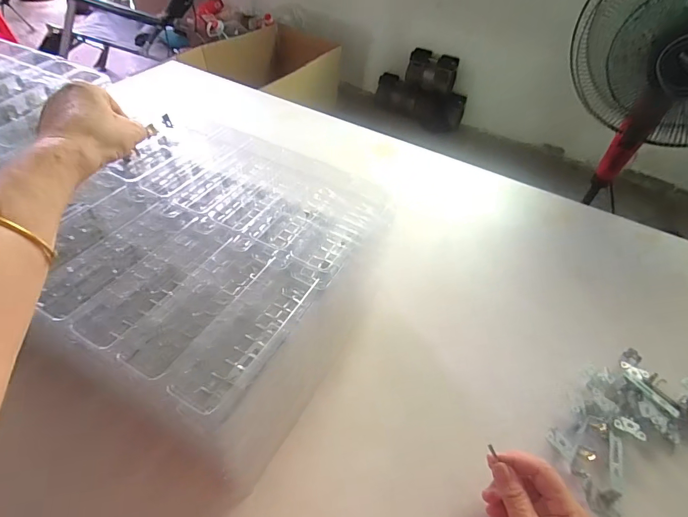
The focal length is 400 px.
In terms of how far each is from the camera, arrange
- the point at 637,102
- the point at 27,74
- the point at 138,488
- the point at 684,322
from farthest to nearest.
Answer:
the point at 637,102 > the point at 684,322 > the point at 27,74 > the point at 138,488

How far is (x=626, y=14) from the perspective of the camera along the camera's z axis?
30.66 inches

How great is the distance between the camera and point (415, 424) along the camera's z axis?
1.624 ft

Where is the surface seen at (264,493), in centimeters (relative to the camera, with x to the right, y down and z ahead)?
(-8.5, 25.0, 42.7)

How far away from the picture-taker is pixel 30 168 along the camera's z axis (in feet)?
0.960

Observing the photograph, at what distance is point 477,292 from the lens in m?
0.652

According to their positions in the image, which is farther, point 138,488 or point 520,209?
point 520,209

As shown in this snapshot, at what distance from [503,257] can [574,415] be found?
291 millimetres

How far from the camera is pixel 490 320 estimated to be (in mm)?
633

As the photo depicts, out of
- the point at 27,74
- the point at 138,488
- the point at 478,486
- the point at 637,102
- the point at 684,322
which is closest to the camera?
the point at 138,488

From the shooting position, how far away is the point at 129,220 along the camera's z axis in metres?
0.458

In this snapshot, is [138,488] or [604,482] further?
[604,482]

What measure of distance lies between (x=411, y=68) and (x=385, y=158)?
197.4cm

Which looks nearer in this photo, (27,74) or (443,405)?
(443,405)

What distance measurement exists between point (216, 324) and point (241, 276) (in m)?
0.059

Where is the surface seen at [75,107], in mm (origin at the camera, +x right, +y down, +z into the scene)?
(-235, -131, 350)

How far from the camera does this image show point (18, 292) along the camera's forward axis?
0.265 m

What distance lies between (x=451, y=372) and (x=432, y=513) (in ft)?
0.573

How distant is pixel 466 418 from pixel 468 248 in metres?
0.308

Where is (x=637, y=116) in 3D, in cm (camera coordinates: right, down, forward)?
(68.7, -33.2, 93.7)

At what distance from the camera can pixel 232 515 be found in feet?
1.329

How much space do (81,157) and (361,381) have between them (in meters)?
0.392

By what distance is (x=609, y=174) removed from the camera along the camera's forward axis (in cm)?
113.0
